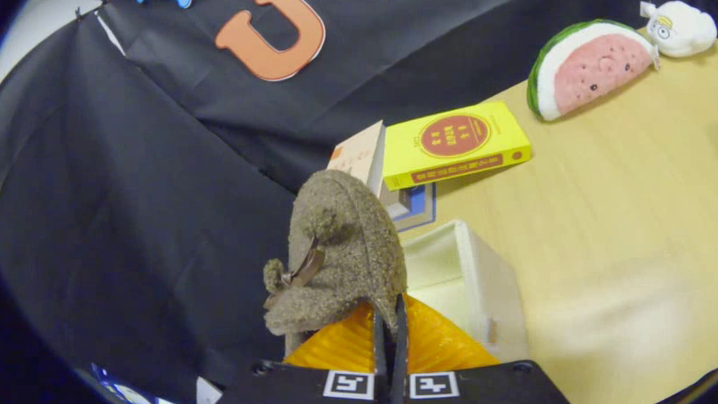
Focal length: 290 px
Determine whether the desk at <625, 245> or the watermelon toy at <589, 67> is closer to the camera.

the desk

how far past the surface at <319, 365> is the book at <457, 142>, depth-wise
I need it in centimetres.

39.3 centimetres

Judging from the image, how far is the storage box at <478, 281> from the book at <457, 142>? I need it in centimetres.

33.5 centimetres

